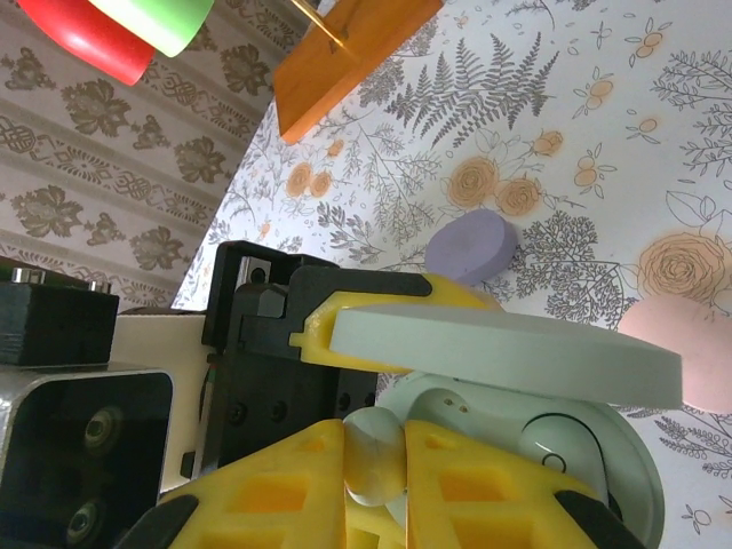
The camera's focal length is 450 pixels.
<question>Tell me the distance between the spot at 609,442 and the spot at 687,342. (in millimetres)</question>
<answer>147 mm</answer>
<question>How far off is the spot at 687,342 from whoever took this picture? (in millimetres)</question>
<answer>192 mm</answer>
<question>Say whether the spot at 153,197 sits closer to the lens than the spot at 71,32 does. Answer yes or no.</question>
<answer>no</answer>
<question>Relative to the camera, is the spot at 609,442 nearer than the spot at 262,383? Answer yes or no.</question>
<answer>yes</answer>
<question>Looking at this photo, would you say the spot at 388,442 is nearer to the camera than the spot at 223,325? Answer yes or no.</question>
<answer>yes</answer>
<question>If you stretched a string from the spot at 71,32 straight to the spot at 223,325, how long would it be? (in millimetres)</question>
<answer>354 mm</answer>
